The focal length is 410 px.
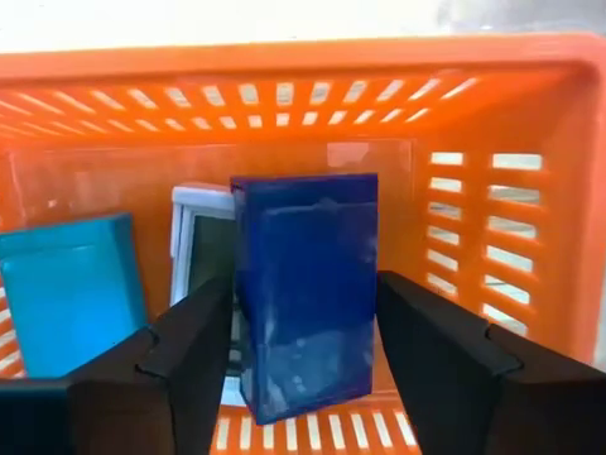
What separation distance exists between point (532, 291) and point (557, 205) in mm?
19

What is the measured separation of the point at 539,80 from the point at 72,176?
0.12m

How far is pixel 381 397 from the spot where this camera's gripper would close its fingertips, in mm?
56

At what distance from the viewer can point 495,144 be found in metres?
0.10

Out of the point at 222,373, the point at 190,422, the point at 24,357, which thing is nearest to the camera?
the point at 190,422

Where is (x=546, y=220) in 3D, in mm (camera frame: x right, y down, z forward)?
(48, -1, 85)

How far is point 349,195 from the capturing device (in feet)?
0.32

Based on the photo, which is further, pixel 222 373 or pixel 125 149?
pixel 125 149

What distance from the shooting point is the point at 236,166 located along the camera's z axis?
125 millimetres

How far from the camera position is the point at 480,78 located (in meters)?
0.08

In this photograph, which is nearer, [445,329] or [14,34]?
[445,329]

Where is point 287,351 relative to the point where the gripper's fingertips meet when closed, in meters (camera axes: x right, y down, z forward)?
(-0.007, 0.011, -0.012)

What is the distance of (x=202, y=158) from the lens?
12.4cm

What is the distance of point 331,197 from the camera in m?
0.10

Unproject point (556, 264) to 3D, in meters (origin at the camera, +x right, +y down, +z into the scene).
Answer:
(0.049, 0.007, 0.083)

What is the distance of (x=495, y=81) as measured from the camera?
0.257 feet

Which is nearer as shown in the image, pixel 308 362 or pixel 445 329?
pixel 445 329

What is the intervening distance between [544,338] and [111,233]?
107mm

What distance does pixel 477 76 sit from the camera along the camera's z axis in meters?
0.07

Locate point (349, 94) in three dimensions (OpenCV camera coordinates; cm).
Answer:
(0.9, -2.7, 8.3)

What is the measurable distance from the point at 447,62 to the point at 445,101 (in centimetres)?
2.6

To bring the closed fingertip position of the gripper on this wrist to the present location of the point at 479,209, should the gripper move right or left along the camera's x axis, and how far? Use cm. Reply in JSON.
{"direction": "right", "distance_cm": 4.1}

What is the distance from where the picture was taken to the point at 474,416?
66 mm

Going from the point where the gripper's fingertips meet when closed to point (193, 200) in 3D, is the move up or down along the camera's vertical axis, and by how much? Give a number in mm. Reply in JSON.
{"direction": "up", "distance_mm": 26}

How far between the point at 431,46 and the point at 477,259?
0.06m

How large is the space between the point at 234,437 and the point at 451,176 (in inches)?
4.10

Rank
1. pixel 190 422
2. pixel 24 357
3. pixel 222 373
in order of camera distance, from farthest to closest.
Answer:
pixel 24 357, pixel 222 373, pixel 190 422
